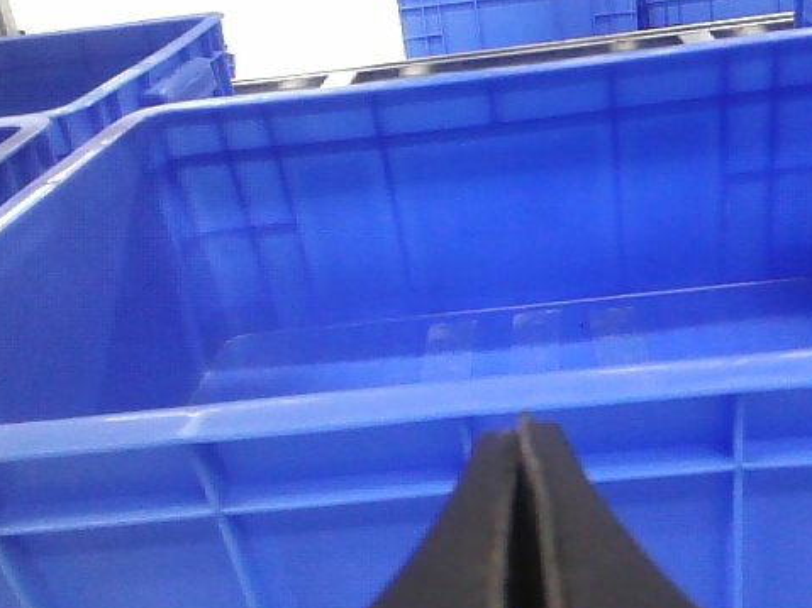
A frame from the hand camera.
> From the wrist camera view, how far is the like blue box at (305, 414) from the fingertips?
112 mm
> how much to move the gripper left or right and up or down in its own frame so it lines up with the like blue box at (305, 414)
54 mm left, 41 mm down
